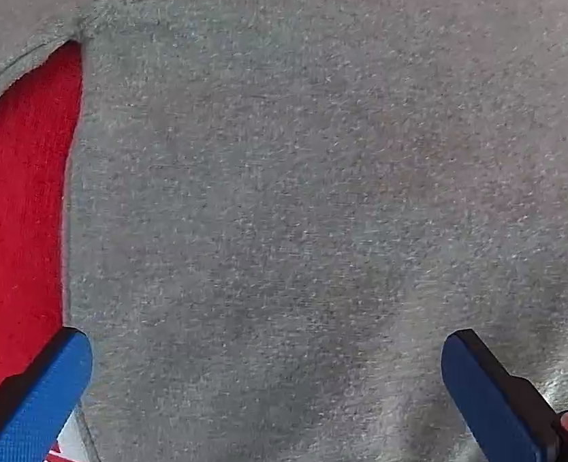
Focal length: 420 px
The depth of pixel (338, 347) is 16.8 cm.
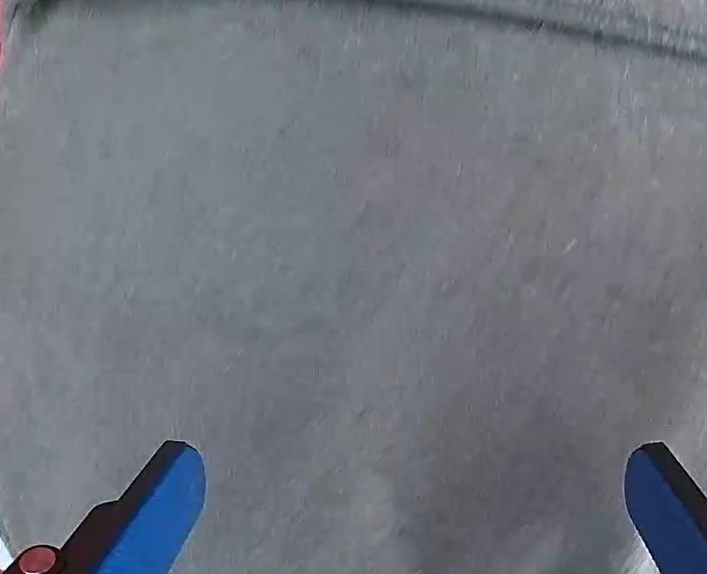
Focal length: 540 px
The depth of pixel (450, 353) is 14.5 cm.
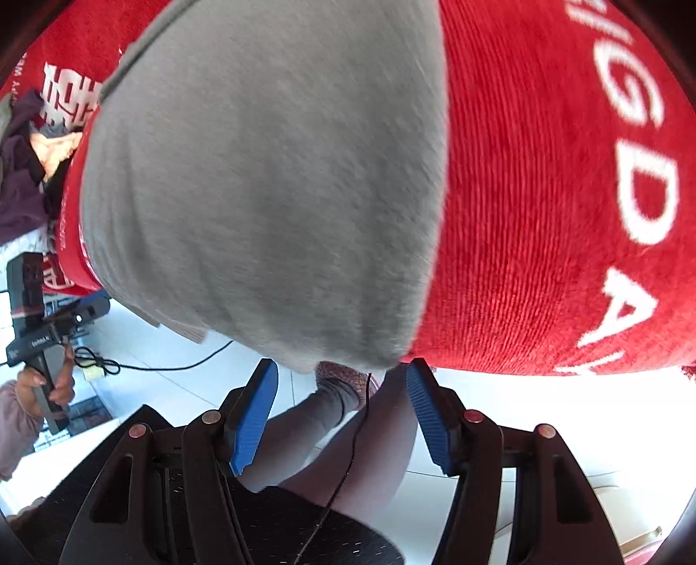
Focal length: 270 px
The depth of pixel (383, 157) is 6.7 cm.
